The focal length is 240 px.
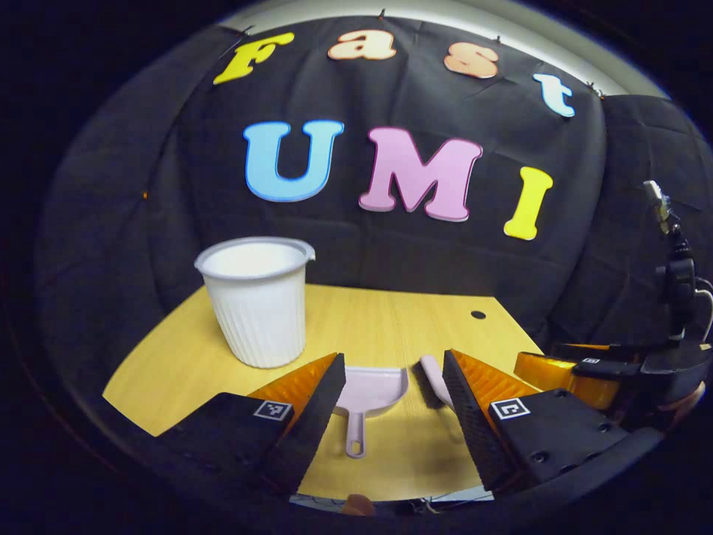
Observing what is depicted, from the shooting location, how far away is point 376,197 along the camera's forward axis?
0.497 m

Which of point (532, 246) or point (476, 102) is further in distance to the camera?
point (532, 246)

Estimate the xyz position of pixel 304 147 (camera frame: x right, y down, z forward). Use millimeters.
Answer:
(-122, -293, 448)

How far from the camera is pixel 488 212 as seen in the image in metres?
0.488

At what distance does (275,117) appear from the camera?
0.412 m

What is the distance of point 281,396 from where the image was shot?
94 millimetres

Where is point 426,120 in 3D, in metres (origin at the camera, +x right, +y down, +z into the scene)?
(0.137, -0.361, 0.404)

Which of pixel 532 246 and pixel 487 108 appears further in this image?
pixel 532 246

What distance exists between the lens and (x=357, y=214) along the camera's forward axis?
1.703ft

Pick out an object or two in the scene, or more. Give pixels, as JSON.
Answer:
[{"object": "pale wall strip", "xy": [434, 11]}]

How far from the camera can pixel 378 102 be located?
15.31 inches

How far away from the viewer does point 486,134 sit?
0.394 meters

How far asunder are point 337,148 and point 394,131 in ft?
0.418

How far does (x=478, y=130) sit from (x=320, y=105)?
0.355m

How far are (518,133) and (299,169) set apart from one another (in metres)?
0.522

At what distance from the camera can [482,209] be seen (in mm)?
486

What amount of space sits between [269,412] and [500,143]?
0.618m
